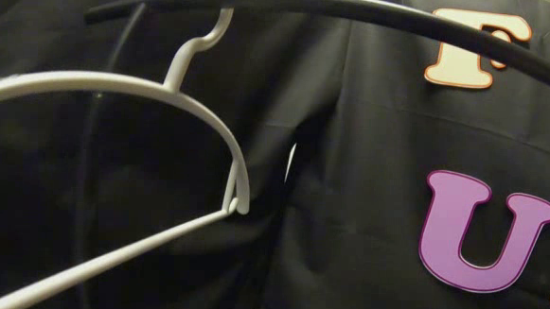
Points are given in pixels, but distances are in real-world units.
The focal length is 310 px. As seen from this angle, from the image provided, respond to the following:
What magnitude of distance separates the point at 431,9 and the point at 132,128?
0.867 m

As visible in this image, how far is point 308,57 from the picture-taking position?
2.558ft

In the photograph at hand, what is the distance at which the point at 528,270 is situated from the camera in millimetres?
430

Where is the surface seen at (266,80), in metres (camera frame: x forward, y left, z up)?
(0.680, 0.025, 0.193)

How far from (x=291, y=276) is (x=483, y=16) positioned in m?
1.011

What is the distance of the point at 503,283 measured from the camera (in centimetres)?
45.9

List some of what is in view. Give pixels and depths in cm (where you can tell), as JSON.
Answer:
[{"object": "black cloth wall", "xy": [350, 189], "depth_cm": 74.3}, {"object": "dark rail", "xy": [398, 15], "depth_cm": 13.5}, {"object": "white hanger", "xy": [66, 189]}]

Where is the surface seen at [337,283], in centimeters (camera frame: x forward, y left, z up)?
(69.5, -15.3, -37.5)

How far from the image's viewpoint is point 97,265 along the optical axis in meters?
0.117

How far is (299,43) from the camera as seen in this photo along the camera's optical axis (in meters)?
0.744

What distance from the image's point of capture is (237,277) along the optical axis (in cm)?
66.9

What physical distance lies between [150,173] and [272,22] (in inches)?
18.04

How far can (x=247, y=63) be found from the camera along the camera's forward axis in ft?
2.040

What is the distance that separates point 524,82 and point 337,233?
65.8 cm

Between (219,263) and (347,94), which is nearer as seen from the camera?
(219,263)

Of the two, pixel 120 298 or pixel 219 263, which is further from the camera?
pixel 219 263

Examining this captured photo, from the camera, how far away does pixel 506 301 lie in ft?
1.441

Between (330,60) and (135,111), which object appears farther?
(330,60)
